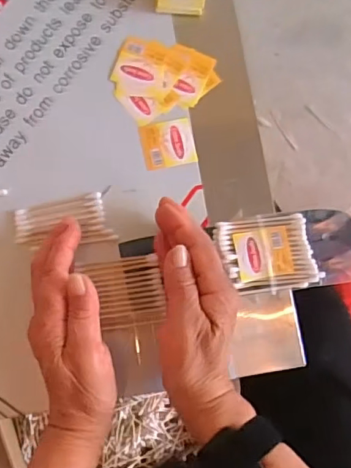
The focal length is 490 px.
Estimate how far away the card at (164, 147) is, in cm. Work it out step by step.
Edge pixels: (141, 148), (193, 138)
Real size ≈ 4.5 cm
Apparent size = √((193 - 141)² + (148 - 138)²) = 53 px
Depth = focal length · real size / apparent size = 490 · 4.5 / 53 = 41.6 cm
